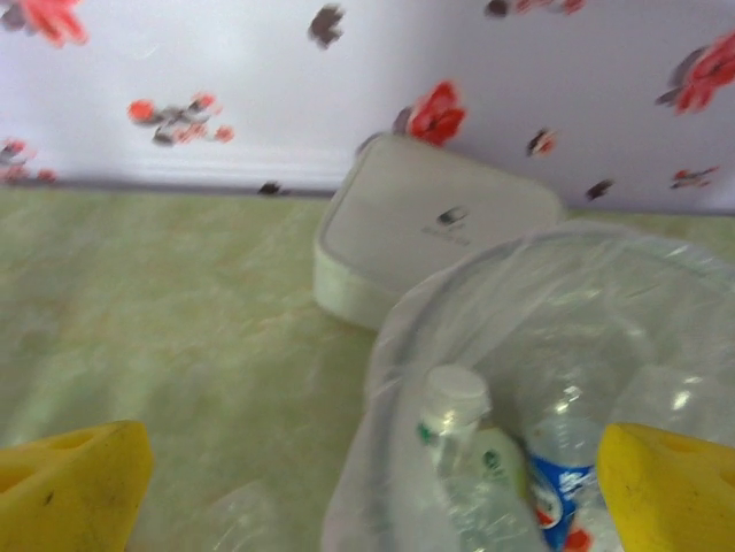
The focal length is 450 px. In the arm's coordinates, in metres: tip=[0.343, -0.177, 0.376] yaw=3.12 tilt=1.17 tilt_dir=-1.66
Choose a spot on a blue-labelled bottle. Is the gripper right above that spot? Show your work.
Blue-labelled bottle: at (549, 483)
Going straight down, the gripper lands: below the picture
Gap right in the picture ≈ 0.160 m
Gap up in the picture ≈ 0.041 m
Picture right, in the arm's axes = (cos(yaw), sin(yaw)) = (cos(3.12), sin(3.12)) = (-1.000, 0.022)
Picture up, in the arm's axes = (-sin(yaw), cos(yaw)) = (-0.022, -1.000)
Move = gap right · picture right + gap up · picture up = 0.160 · (-1.000, 0.022) + 0.041 · (-0.022, -1.000) = (-0.161, -0.037) m
Goal = tip + move = (0.343, -0.177) + (-0.161, -0.037) = (0.182, -0.214) m
Distance to move = √((-0.161)² + (-0.037)²) = 0.165 m
Lined up (within 0.02 m)? 0.165 ≥ 0.02, so no
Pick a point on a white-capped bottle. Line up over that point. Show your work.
White-capped bottle: at (453, 397)
Going straight down, the gripper lands: below the picture
Gap right in the picture ≈ 0.079 m
Gap up in the picture ≈ 0.080 m
Picture right, in the arm's axes = (cos(yaw), sin(yaw)) = (cos(3.12), sin(3.12)) = (-1.000, 0.022)
Picture up, in the arm's axes = (-sin(yaw), cos(yaw)) = (-0.022, -1.000)
Move = gap right · picture right + gap up · picture up = 0.079 · (-1.000, 0.022) + 0.080 · (-0.022, -1.000) = (-0.081, -0.078) m
Goal = tip + move = (0.343, -0.177) + (-0.081, -0.078) = (0.262, -0.255) m
Distance to move = √((-0.081)² + (-0.078)²) = 0.112 m
Already lined up (within 0.02 m)? 0.112 ≥ 0.02, so no
